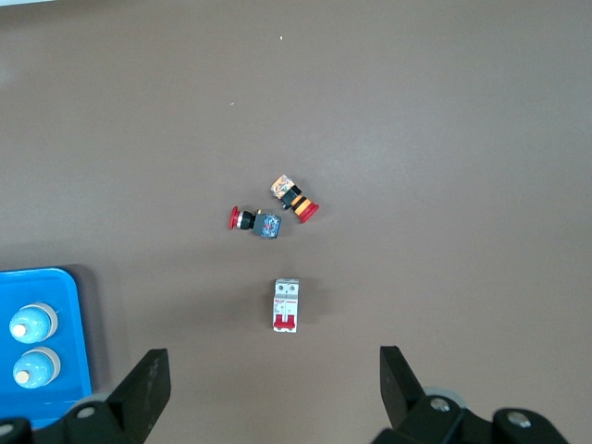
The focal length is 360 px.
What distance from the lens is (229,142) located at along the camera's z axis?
0.571 metres

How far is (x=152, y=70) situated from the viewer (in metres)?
0.563

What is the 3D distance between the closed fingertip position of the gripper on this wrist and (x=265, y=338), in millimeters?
457

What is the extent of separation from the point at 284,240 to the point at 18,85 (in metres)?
0.492

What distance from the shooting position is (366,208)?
57.7 centimetres

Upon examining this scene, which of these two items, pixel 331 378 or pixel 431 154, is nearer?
pixel 431 154

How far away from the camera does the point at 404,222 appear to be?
0.578 meters

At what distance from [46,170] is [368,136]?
20.69 inches

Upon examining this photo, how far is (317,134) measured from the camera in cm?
56.7

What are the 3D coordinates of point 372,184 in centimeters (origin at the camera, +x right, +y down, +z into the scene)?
(11.9, -6.2, 57.3)

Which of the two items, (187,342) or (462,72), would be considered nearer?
(462,72)

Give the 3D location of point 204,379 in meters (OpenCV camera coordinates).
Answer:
(-0.159, 0.267, 0.607)

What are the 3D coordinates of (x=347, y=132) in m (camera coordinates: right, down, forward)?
(0.078, -0.143, 0.566)

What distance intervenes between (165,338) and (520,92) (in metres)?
0.699

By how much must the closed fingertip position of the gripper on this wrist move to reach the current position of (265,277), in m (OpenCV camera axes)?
(-0.042, 0.030, 0.426)

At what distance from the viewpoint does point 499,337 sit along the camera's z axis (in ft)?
1.938

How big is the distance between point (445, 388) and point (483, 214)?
0.300 m

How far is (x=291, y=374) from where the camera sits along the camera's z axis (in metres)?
0.604

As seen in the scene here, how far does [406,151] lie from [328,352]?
13.95 inches

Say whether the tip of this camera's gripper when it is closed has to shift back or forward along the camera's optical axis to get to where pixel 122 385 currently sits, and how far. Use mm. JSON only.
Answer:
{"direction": "back", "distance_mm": 46}

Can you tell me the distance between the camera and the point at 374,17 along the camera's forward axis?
0.549 metres

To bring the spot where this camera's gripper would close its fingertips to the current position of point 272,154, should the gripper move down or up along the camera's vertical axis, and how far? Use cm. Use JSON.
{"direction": "up", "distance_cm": 16.9}

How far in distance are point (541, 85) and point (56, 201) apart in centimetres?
79.9

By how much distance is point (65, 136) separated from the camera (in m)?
0.575
